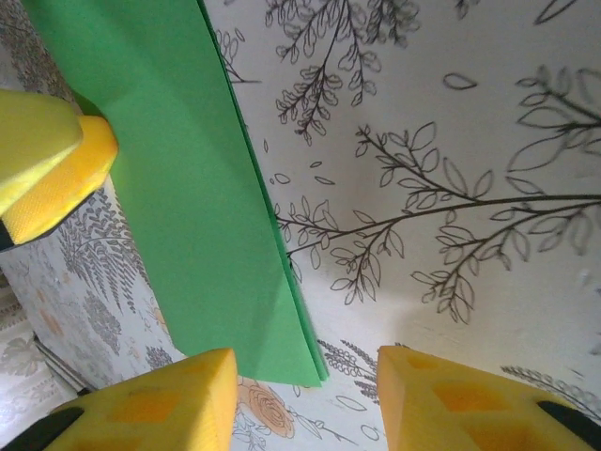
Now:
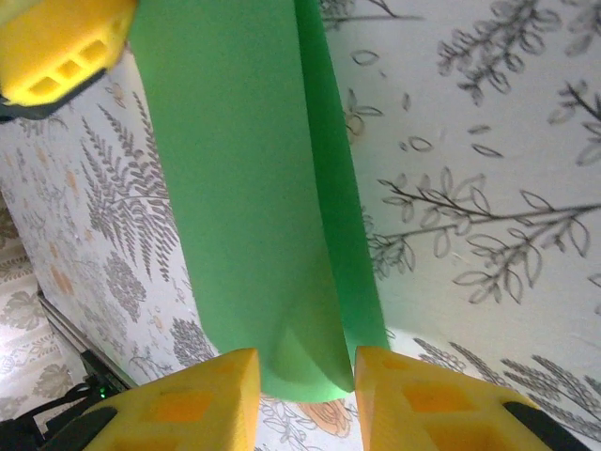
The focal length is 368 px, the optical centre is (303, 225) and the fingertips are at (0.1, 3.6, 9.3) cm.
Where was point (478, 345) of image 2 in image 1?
[359, 339]
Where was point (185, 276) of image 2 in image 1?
[147, 306]
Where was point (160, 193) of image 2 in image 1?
[114, 233]
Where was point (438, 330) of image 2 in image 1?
[331, 330]
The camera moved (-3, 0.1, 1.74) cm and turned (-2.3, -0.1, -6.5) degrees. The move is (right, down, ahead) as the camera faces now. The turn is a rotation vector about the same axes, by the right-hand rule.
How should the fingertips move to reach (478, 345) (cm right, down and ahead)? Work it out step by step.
Match in image 1: (359, 339)
Lens distortion: small
Without the rotation = (359, 339) rotated by (2.3, 0.1, 6.5) degrees = (347, 329)
Shift in x = 347 - 478 = -131 px
Pixels from centre = 347 - 303 = 44 px
Depth = (focal length · move right - pixels from centre · move ahead) / shift = (368 · (-3) - 44 · 1.74) / (-131) = (-1104 - 76.56) / (-131) = -1180.56 / (-131) = 9.0 cm
Right of the camera = (x - centre x) · depth / focal length = (478 - 303) · 9.0 / 368 = 4.3 cm
Down from the camera = (y - centre y) · depth / focal length = (345 - 225) · 9.0 / 368 = 2.9 cm
From the fingertips = (right, down, depth) - fingertips = (4.3, 2.9, 9.0) - (0.1, 3.6, 9.3) = (4.2, -0.7, -0.3) cm
Between the fingers? maybe
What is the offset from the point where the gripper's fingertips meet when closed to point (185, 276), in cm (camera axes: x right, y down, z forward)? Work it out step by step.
Match in image 1: (147, 306)
Lens distortion: small
Without the rotation = (147, 306) rotated by (2.3, 0.1, 6.5) degrees = (142, 273)
Shift in x = 142 - 185 = -43 px
Pixels from centre = 142 - 303 = -161 px
Depth = (focal length · move right - pixels from centre · move ahead) / shift = (368 · (-3) - (-161) · 1.74) / (-43) = (-1104 - (-280.14)) / (-43) = -823.86 / (-43) = 19.2 cm
Right of the camera = (x - centre x) · depth / focal length = (185 - 303) · 19.2 / 368 = -6.2 cm
Down from the camera = (y - centre y) · depth / focal length = (276 - 225) · 19.2 / 368 = 2.7 cm
From the fingertips = (right, down, depth) - fingertips = (-6.2, 2.7, 19.2) - (0.1, 3.6, 9.3) = (-6.3, -0.9, 9.9) cm
Between the fingers? no
